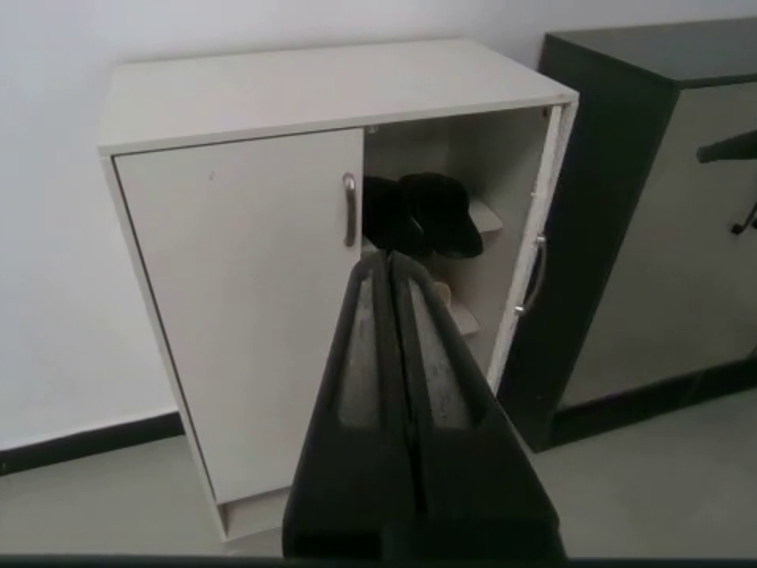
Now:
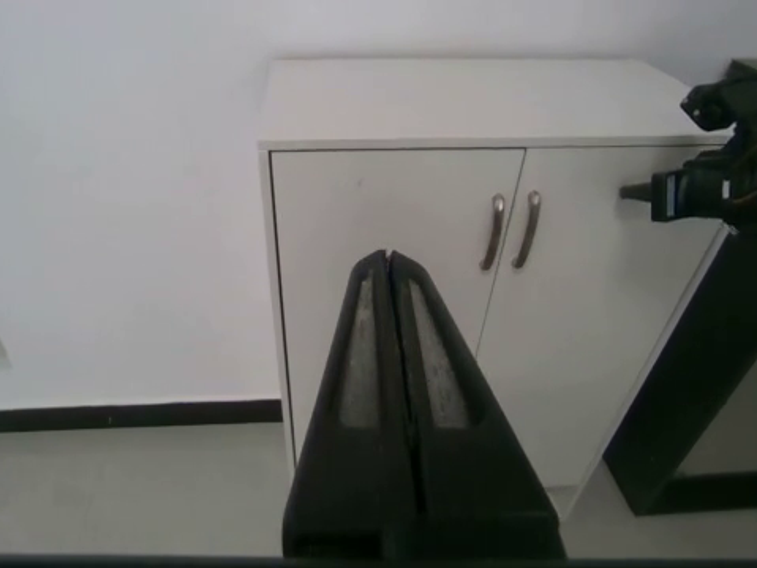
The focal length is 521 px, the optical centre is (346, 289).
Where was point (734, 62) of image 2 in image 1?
[548, 36]
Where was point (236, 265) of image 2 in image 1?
[114, 279]
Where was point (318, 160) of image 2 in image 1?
[164, 159]
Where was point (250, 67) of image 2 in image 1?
[92, 74]
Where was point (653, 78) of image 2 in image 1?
[478, 54]
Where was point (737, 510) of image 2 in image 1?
[616, 431]
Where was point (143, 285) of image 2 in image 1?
[14, 315]
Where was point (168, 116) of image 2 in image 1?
[10, 133]
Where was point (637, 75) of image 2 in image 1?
[465, 52]
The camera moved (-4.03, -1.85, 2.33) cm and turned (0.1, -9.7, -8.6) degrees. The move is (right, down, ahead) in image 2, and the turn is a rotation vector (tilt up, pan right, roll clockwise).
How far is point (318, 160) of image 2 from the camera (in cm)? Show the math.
Same point in image 1: (164, 159)
Lens distortion: small
Corrected for the turn = (164, 159) rotated by (-0.1, 9.7, 8.6) degrees = (278, 147)
Parallax in x = 278 - 318 = -40 px
Pixels from centre = 278 - 346 = -68 px
Depth = (focal length * move right - pixels from centre * move ahead) / parallax = (521 * (-4.03) - (-68) * 2.33) / (-40) = (-2099.63 - (-158.44)) / (-40) = -1941.19 / (-40) = 48.5 cm
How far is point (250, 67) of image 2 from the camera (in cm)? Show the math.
Same point in image 1: (92, 74)
Lens distortion: small
Corrected for the turn = (92, 74) rotated by (-0.1, 9.7, 8.6) degrees = (225, 61)
Parallax in x = 225 - 250 = -25 px
Pixels from centre = 225 - 346 = -121 px
Depth = (focal length * move right - pixels from centre * move ahead) / parallax = (521 * (-4.03) - (-121) * 2.33) / (-25) = (-2099.63 - (-281.93)) / (-25) = -1817.7 / (-25) = 72.7 cm
